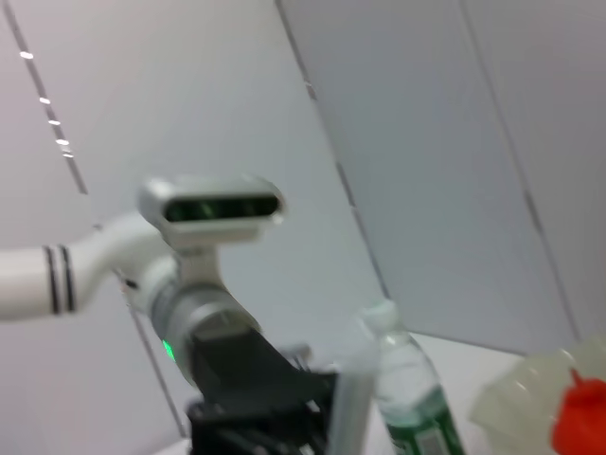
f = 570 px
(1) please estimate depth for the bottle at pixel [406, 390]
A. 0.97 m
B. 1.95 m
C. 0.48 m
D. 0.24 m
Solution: C
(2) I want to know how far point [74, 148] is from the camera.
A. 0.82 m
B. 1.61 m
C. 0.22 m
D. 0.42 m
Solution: A
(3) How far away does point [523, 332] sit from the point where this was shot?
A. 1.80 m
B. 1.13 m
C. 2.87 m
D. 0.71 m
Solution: D
